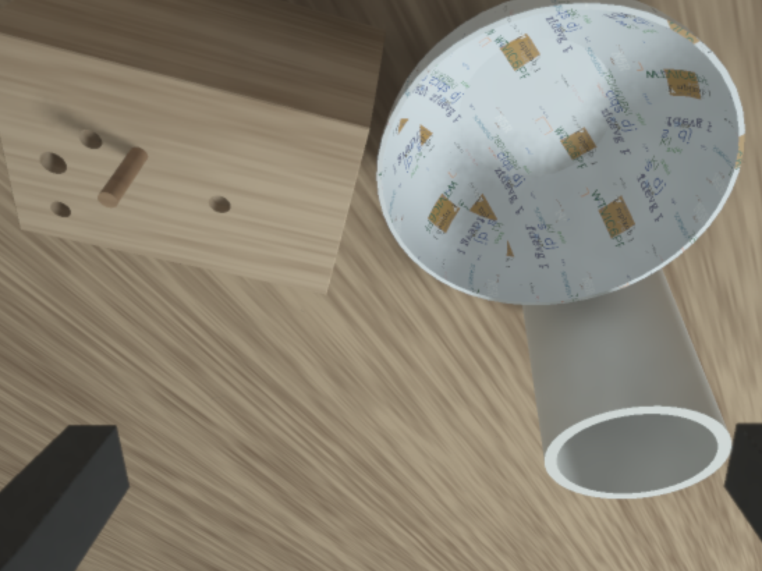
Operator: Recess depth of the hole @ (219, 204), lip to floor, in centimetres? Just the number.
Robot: 0.4
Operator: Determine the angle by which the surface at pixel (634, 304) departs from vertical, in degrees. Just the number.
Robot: 0
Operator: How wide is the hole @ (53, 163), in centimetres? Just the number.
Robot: 0.8
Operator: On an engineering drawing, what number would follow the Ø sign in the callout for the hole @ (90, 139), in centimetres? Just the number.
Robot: 0.7
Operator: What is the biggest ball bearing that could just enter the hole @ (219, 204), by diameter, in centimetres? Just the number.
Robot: 0.7
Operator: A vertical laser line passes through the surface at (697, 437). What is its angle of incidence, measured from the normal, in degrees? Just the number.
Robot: 90
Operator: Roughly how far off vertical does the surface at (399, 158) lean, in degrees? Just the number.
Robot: 24
